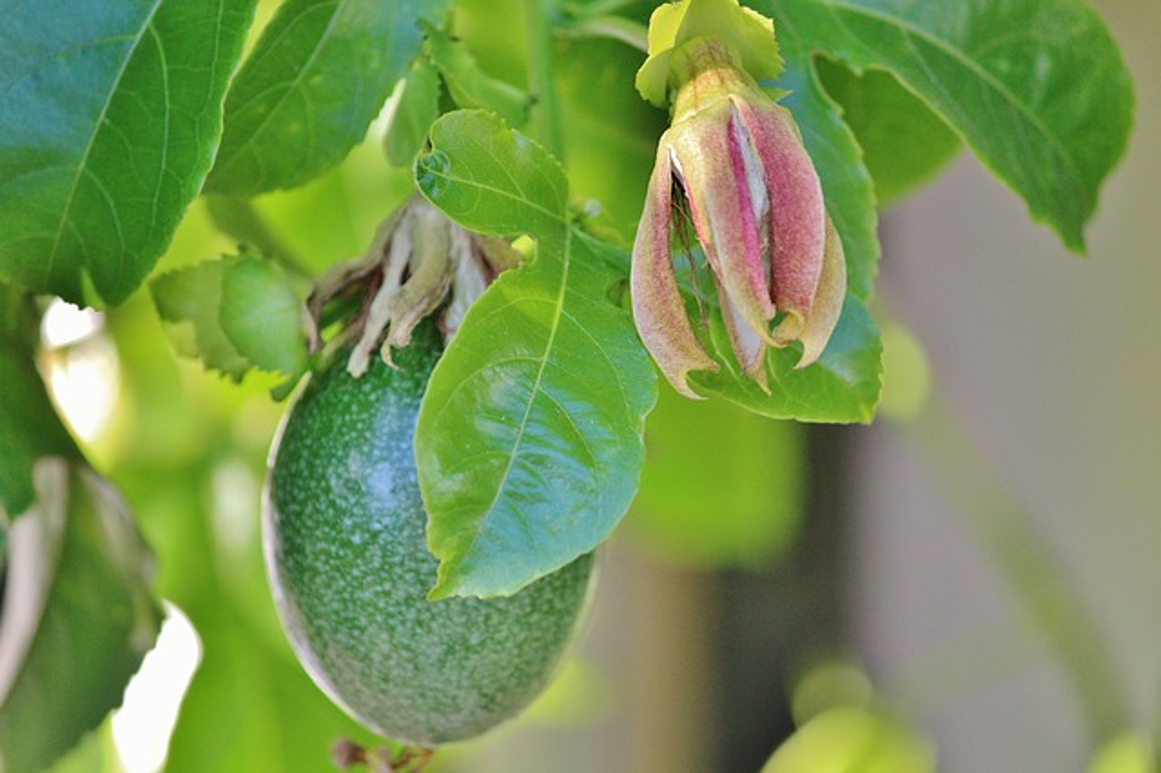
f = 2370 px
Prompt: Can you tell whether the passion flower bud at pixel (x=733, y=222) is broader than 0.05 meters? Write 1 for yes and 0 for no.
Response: 0

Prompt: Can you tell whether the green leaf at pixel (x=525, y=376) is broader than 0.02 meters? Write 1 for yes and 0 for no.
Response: 1

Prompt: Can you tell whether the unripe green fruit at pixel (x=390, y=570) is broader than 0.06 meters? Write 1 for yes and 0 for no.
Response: 0

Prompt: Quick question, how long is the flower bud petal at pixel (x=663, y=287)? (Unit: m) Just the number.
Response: 0.033

